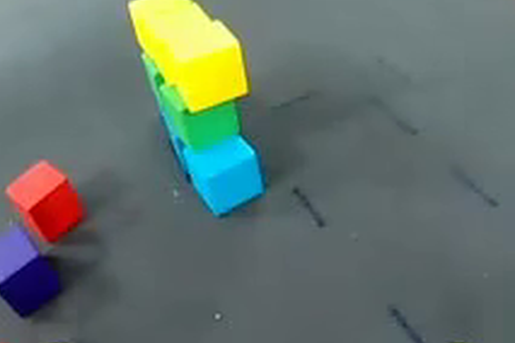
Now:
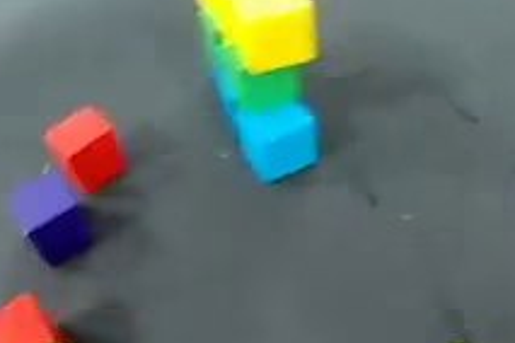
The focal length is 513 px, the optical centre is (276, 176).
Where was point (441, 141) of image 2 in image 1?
[386, 157]
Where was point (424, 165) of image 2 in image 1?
[370, 182]
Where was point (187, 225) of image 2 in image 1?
[146, 265]
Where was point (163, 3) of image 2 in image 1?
[110, 48]
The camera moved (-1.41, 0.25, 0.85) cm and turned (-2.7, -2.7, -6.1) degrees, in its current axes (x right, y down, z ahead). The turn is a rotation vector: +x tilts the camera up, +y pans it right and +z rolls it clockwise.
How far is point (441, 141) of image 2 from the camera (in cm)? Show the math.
Match in image 1: (386, 157)
Lens distortion: too large to triangulate
Depth by eye: about 27.6 cm
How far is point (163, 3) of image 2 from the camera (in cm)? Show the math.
Match in image 1: (110, 48)
Lens distortion: too large to triangulate
Depth by eye: about 42.0 cm
